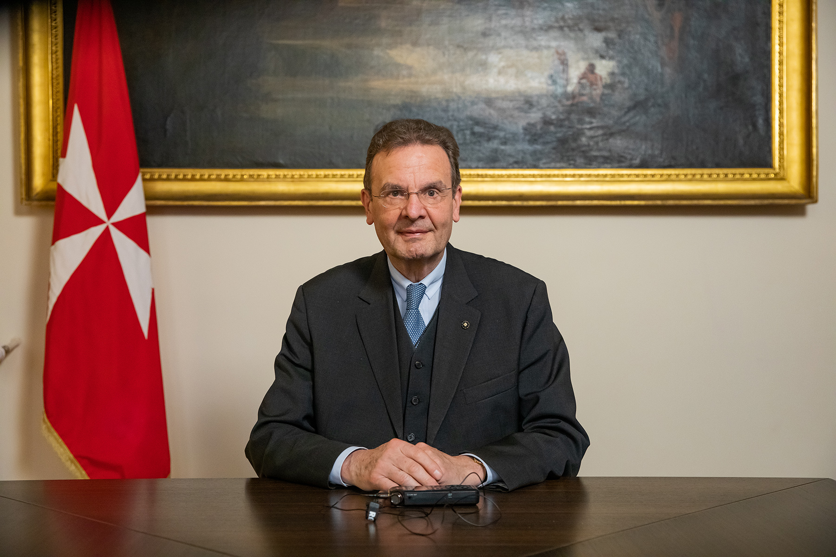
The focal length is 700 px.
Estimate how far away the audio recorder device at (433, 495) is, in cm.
153.5
